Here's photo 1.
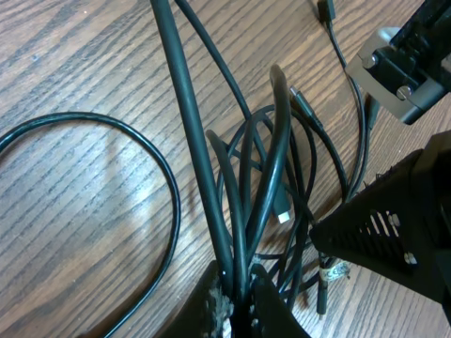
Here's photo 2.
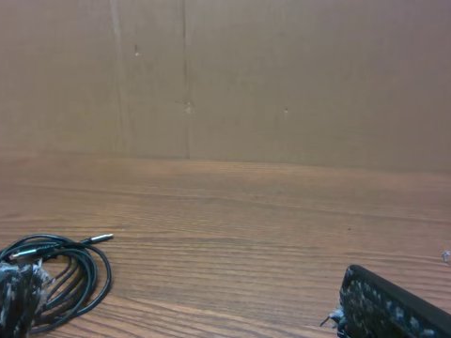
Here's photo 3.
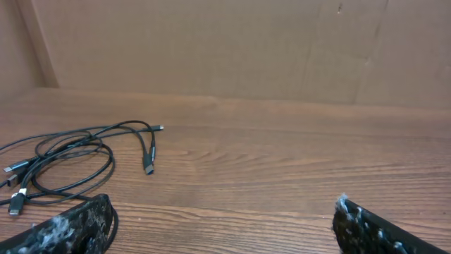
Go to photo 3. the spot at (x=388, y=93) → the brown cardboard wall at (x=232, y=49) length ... 423 millimetres
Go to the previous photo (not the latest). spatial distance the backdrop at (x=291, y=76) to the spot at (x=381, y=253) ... 326 millimetres
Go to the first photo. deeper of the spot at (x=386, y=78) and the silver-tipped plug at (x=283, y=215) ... the silver-tipped plug at (x=283, y=215)
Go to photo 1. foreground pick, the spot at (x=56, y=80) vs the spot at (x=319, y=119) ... the spot at (x=56, y=80)
